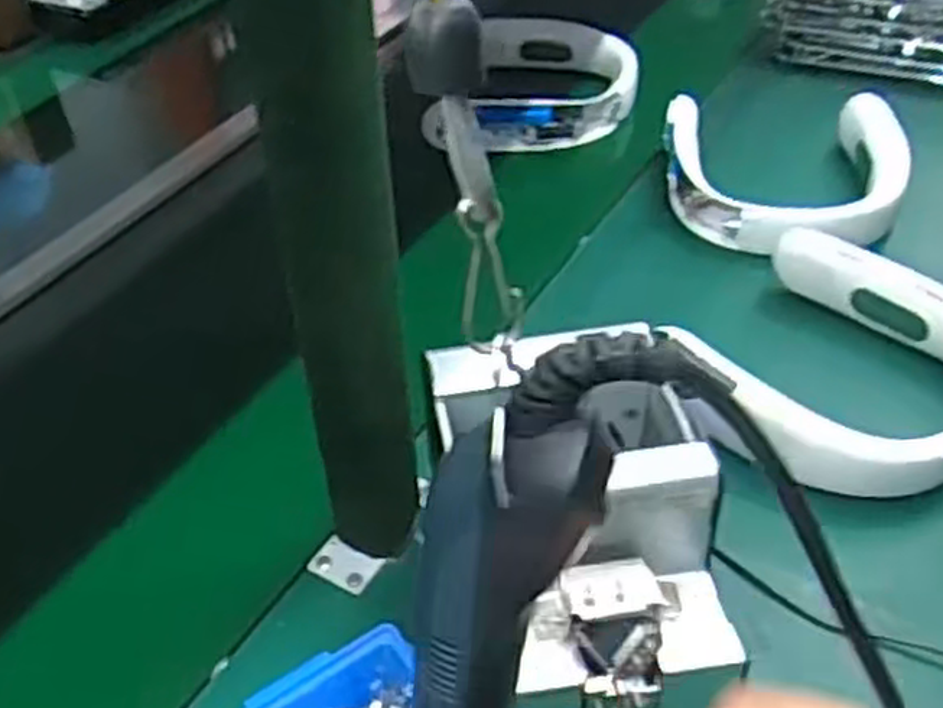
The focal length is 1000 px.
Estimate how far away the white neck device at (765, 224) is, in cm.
86.3
